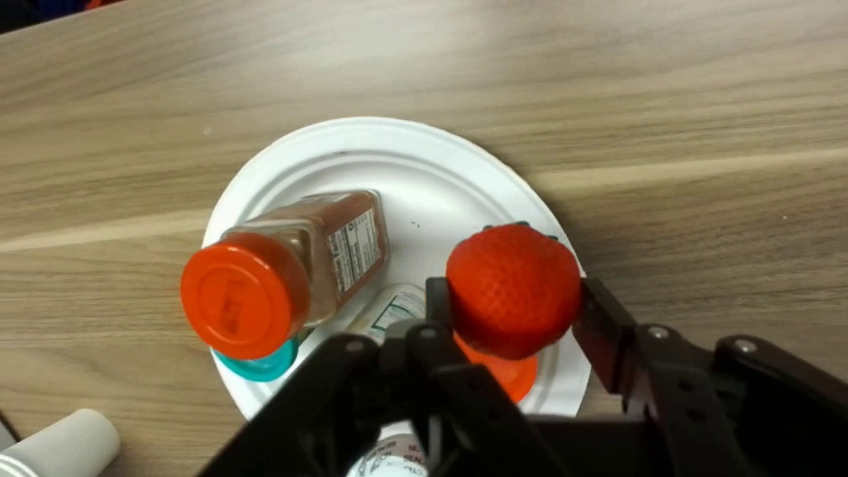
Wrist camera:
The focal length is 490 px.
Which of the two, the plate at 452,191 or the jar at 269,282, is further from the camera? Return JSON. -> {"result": "plate"}
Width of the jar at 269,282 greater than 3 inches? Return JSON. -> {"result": false}
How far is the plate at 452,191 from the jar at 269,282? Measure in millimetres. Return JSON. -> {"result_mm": 108}
